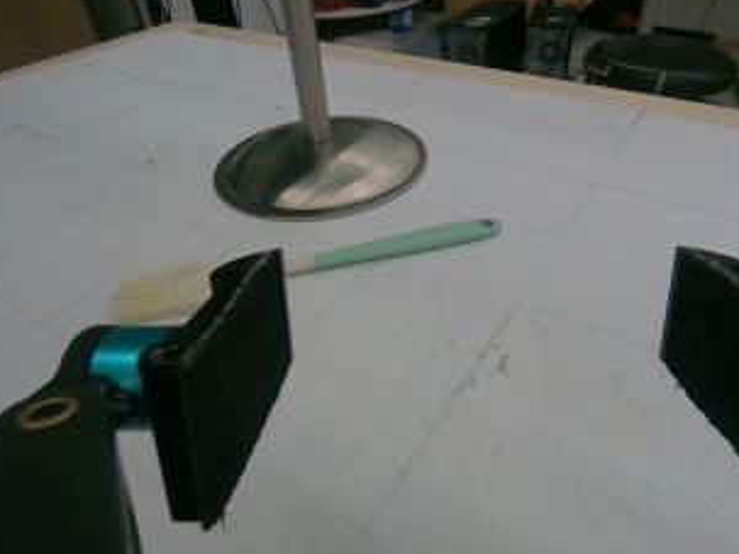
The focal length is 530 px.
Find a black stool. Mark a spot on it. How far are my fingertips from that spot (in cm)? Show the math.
Where the fingertips would meet: at (464, 291), depth ≈ 11.2 cm
Black stool: at (674, 67), depth ≈ 105.6 cm
Ahead = object depth - fingertip depth = 105.6 - 11.2 = 94.4 cm
Right of the fingertips ≈ 49.6 cm
Down from the fingertips ≈ -39.3 cm
Straight-line distance = √(ahead² + right² + down²) = √(94.4² + 49.6² + (-39.3)²) = 113.6 cm
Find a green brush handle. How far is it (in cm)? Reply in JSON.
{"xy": [462, 230], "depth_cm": 30.2}
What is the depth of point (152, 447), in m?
0.202
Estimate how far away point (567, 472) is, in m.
0.188
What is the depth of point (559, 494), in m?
0.182
